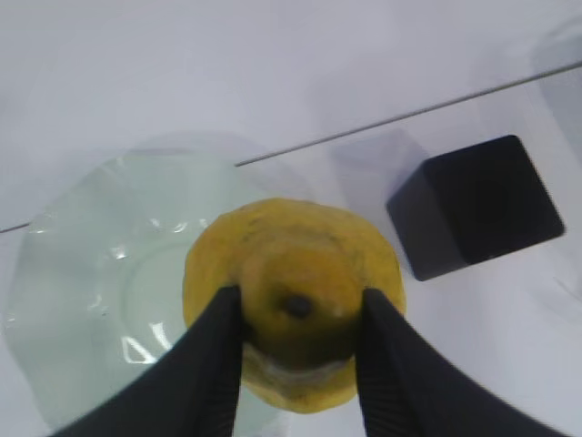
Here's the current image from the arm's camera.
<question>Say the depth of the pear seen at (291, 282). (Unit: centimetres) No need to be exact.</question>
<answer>Estimated at 10 centimetres.</answer>
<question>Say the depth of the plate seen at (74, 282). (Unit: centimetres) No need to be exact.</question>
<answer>Estimated at 35 centimetres.</answer>
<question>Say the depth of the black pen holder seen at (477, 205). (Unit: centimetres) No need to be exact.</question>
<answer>Estimated at 30 centimetres.</answer>
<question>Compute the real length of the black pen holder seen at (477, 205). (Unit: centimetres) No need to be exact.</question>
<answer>Looks like 12 centimetres.</answer>
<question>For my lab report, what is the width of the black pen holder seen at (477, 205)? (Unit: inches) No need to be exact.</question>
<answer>3 inches or so.</answer>
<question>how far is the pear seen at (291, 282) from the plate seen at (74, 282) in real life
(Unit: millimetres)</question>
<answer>Estimated: 298 millimetres.</answer>
